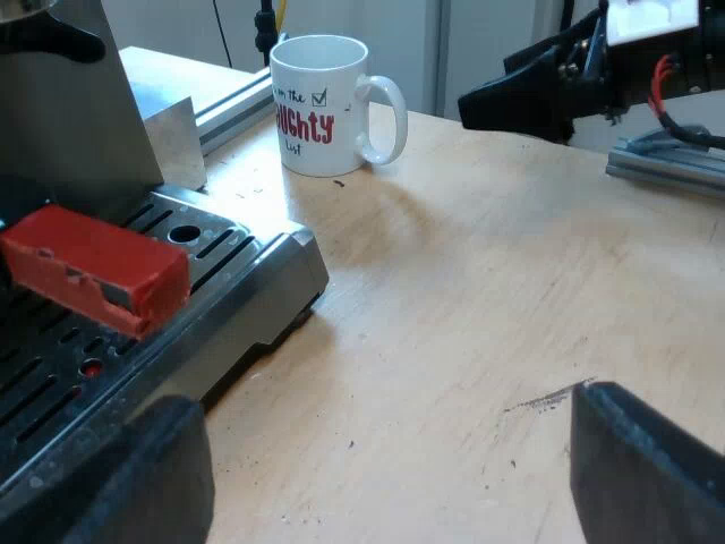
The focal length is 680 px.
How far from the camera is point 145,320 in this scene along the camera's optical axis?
168 millimetres

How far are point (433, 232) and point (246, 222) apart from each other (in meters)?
0.16

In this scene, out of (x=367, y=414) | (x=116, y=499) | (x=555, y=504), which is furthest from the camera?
(x=367, y=414)

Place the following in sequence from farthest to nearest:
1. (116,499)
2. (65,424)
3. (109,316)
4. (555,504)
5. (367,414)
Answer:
(367,414), (555,504), (65,424), (109,316), (116,499)

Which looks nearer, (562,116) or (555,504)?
(555,504)

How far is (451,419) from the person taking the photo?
1.248 feet

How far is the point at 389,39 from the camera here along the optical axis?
4.275 ft

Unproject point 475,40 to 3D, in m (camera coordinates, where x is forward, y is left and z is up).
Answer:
(1.228, -0.184, 0.442)

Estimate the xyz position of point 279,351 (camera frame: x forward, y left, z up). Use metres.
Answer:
(0.423, 0.057, -0.039)

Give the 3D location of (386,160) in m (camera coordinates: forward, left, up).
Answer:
(0.588, -0.013, 0.110)

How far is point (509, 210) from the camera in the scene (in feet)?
1.81

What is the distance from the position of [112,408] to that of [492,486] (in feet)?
0.61

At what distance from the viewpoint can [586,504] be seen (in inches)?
4.44

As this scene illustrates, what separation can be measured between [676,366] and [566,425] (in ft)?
0.29

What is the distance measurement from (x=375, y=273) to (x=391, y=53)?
0.94 m

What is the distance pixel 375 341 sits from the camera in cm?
43.0

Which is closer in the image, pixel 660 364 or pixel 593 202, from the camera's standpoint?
pixel 660 364

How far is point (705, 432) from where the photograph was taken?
1.230 ft

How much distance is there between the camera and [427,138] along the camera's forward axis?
655 millimetres

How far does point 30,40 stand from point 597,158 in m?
0.47

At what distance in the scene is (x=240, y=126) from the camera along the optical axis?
65.7 centimetres

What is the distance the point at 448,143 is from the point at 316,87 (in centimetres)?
15.5

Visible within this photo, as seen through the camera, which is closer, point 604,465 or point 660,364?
point 604,465
